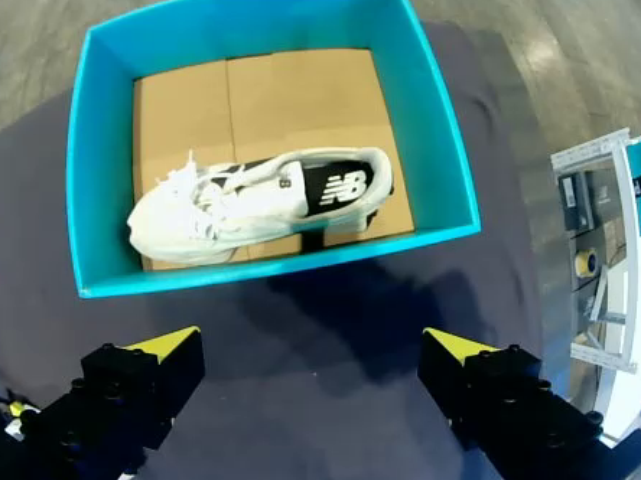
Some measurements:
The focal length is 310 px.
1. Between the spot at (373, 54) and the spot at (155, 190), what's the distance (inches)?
13.7 inches.
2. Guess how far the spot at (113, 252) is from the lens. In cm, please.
27.3 centimetres.
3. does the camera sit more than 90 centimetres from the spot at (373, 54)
No.
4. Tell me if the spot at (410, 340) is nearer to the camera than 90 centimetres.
Yes.
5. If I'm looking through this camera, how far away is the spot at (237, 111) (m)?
0.360 metres.
